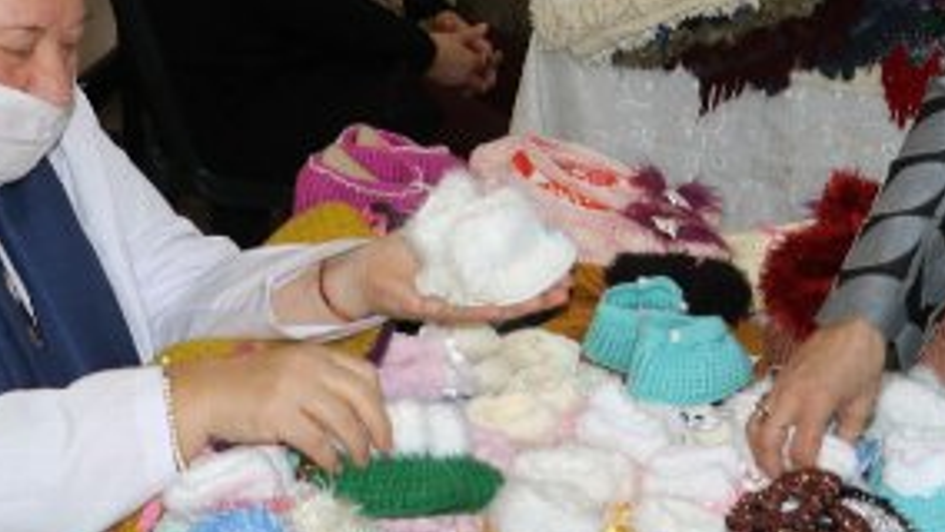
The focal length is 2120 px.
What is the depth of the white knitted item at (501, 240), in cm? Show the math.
Endpoints: (406, 240), (573, 241)
Real span ~ 16.4 cm
Span in pixels = sqrt((573 - 406)**2 + (241 - 240)**2) = 167 px
Distance = focal length * real span / span in pixels = 2120 * 16.4 / 167 = 208.2 cm
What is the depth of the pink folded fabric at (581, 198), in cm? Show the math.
Endpoints: (468, 168), (728, 249)
Real span ~ 33.7 cm
Span in pixels = sqrt((728 - 468)**2 + (249 - 168)**2) = 272 px
Distance = focal length * real span / span in pixels = 2120 * 33.7 / 272 = 262.7 cm
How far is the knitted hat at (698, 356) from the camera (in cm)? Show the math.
Endpoints: (630, 363), (755, 363)
Real span ~ 12.0 cm
Span in pixels = 755 - 630 = 125 px
Distance = focal length * real span / span in pixels = 2120 * 12.0 / 125 = 203.5 cm
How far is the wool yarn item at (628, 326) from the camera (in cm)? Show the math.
Endpoints: (670, 278), (589, 362)
Real span ~ 11.9 cm
Span in pixels = sqrt((670 - 589)**2 + (362 - 278)**2) = 117 px
Distance = focal length * real span / span in pixels = 2120 * 11.9 / 117 = 215.6 cm
